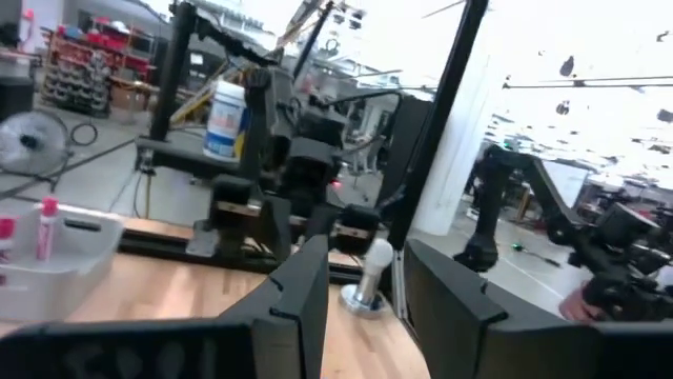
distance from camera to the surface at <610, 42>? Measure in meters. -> ~4.020m
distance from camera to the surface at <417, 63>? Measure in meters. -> ~5.033m
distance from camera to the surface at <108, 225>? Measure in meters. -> ~0.596m
